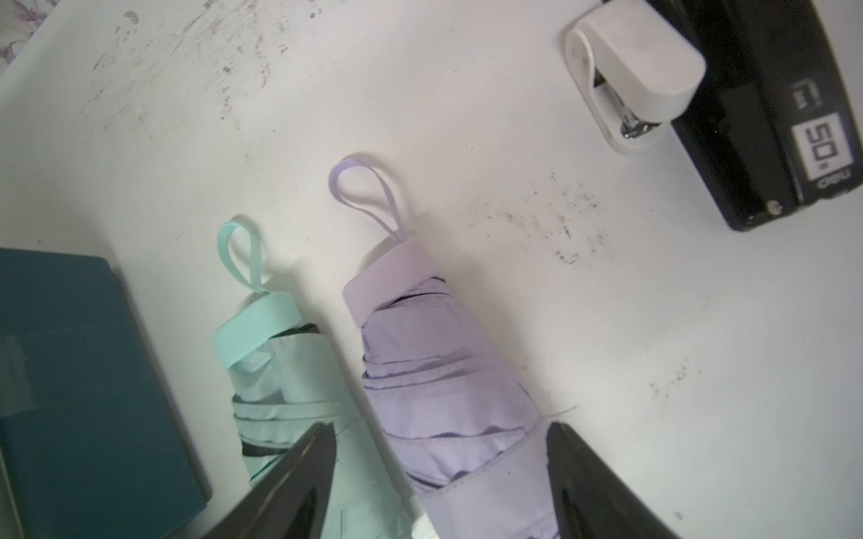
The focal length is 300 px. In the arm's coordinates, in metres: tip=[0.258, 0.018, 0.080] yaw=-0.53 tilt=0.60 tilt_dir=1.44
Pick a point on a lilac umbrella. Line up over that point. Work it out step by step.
Lilac umbrella: pixel (463, 423)
Spot straight below the gripper: (459, 398)
Error right in the picture ~ 0.002 m
Error up in the picture ~ -0.011 m
Picture right, in the arm's axes = (cos(yaw), sin(yaw)) = (cos(-0.53), sin(-0.53)) = (0.863, -0.506)
Picture up, in the arm's axes = (-sin(yaw), cos(yaw)) = (0.506, 0.863)
Move = error right * picture right + error up * picture up = 0.002 * (0.863, -0.506) + (-0.011) * (0.506, 0.863) = (-0.004, -0.011) m
Goal = tip + move = (0.258, 0.018) + (-0.004, -0.011) = (0.254, 0.007) m
Length of the move = sqrt((-0.004)**2 + (-0.011)**2) = 0.012 m
Lined up already (within 0.02 m)? 0.012 < 0.02, so yes
